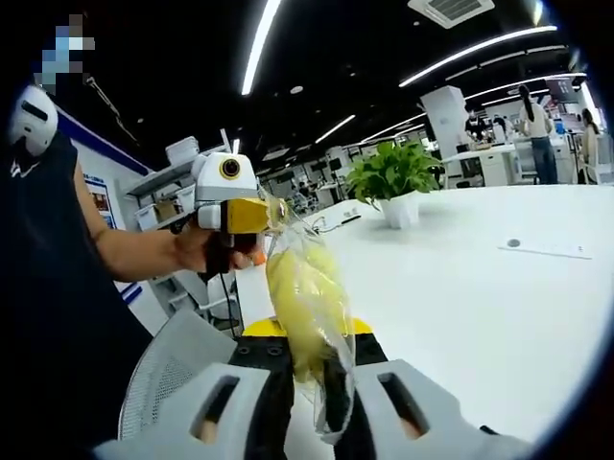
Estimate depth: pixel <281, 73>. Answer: About 100.6 in.
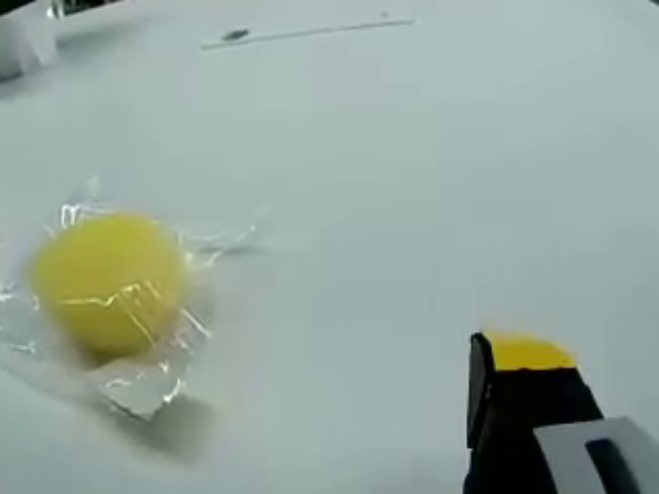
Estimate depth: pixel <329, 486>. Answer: About 6.1 in.
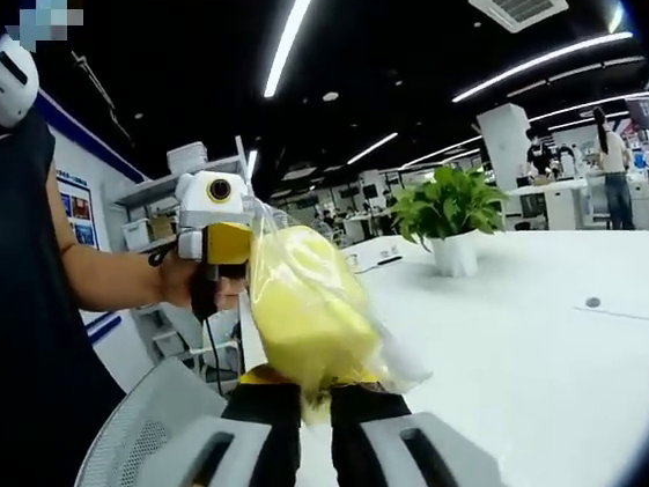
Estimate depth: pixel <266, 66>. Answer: About 90.3 in.
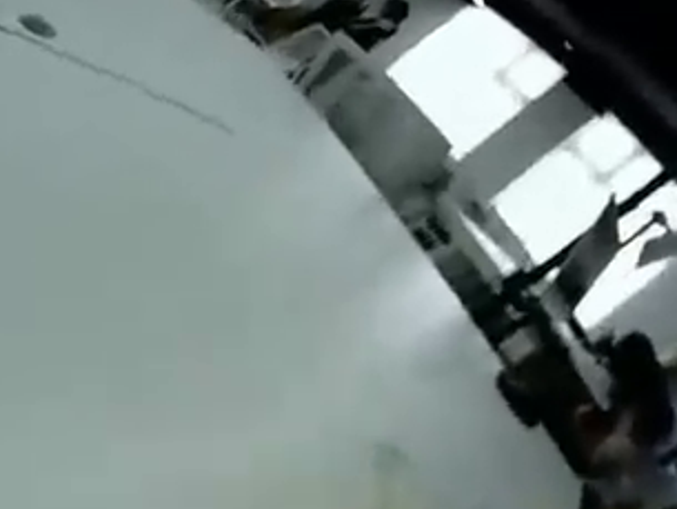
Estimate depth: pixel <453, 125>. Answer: About 180.2 in.
